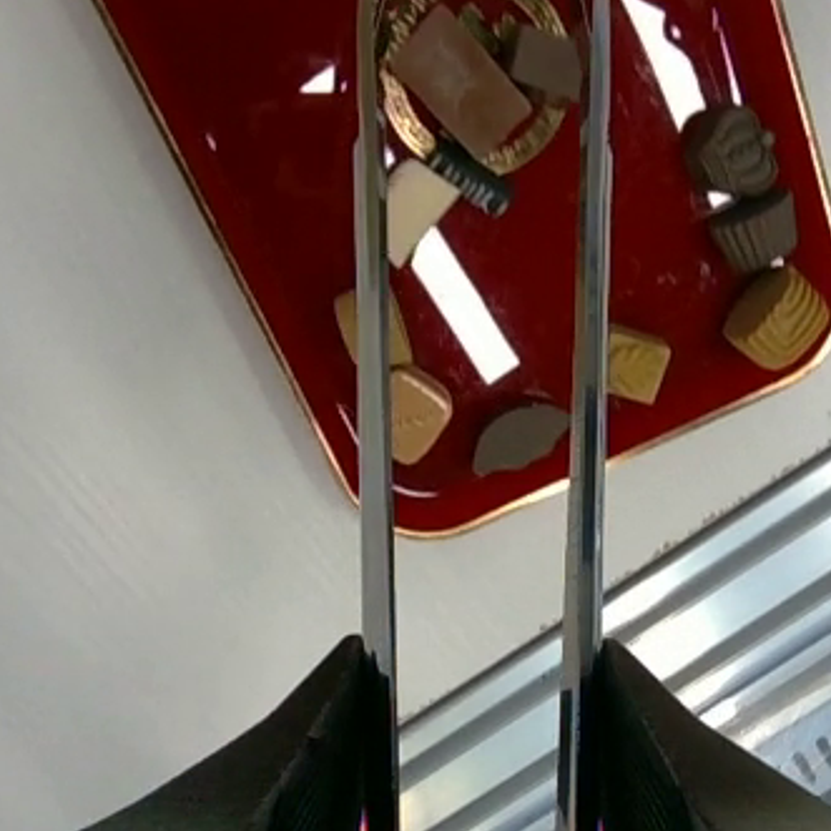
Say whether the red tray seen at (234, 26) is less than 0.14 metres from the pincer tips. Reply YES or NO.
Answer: NO
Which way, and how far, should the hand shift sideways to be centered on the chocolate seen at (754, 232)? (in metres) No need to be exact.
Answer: right by 0.08 metres
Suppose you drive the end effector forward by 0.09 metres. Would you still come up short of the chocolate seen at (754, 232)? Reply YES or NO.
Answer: YES
